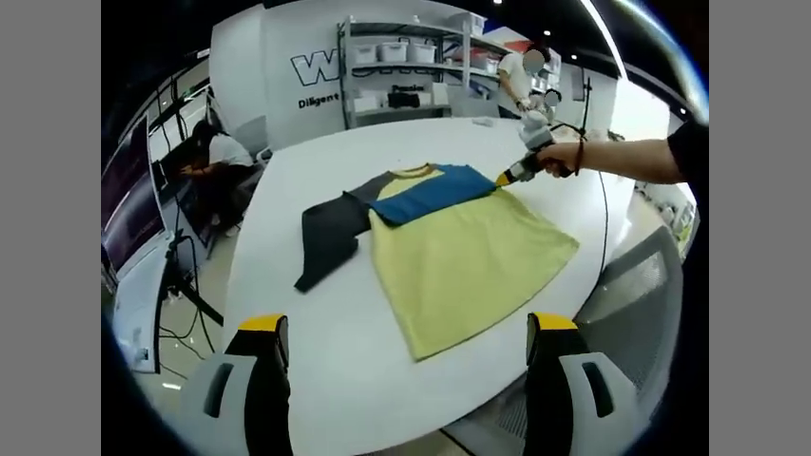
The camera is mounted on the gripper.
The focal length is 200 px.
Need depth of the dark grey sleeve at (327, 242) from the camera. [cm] 32
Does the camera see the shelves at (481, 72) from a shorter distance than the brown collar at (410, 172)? no
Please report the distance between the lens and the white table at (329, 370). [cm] 18
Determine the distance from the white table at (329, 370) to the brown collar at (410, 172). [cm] 47
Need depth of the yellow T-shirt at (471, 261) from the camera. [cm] 29
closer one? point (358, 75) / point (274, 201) point (274, 201)
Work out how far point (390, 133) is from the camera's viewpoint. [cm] 86
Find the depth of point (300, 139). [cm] 212
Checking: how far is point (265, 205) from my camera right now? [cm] 44
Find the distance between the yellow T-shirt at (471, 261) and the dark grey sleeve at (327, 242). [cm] 24
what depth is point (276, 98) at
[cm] 165
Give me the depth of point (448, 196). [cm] 43
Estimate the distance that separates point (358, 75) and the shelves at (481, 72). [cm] 167
